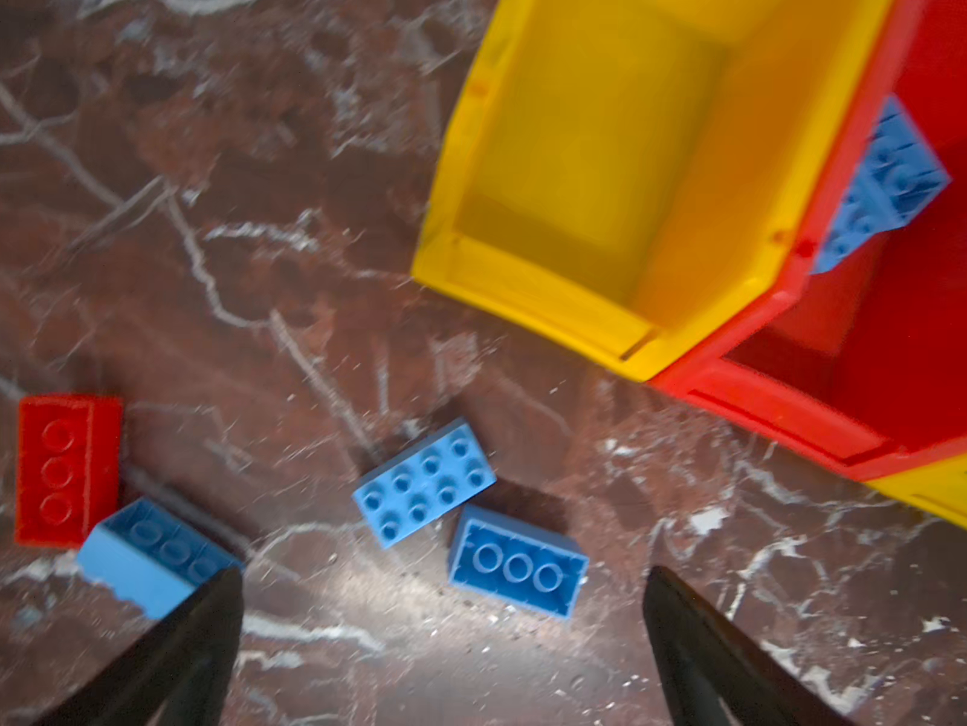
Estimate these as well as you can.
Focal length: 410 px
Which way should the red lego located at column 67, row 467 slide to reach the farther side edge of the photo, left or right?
right
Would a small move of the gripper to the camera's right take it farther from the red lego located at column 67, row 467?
yes
